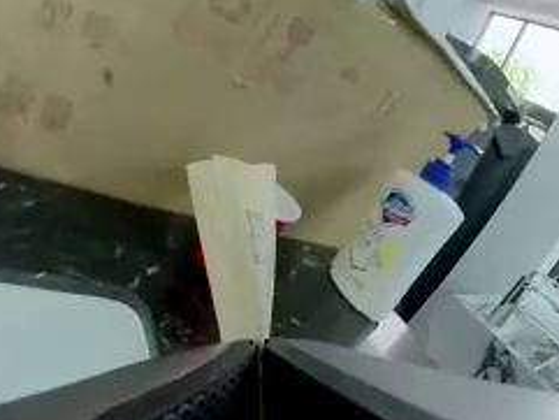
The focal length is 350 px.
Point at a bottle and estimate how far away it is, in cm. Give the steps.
Location: (400, 240)
Endpoints: (381, 202), (439, 246)
Span in the image = sqrt((439 - 381)^2 + (246 - 202)^2) = 73 px
Real span ≈ 7.0 cm
Distance from the camera = focal length * real span / span in the image = 350 * 7.0 / 73 = 33.6 cm
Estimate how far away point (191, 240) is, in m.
0.31
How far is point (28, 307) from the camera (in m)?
0.18
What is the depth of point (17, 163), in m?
0.27
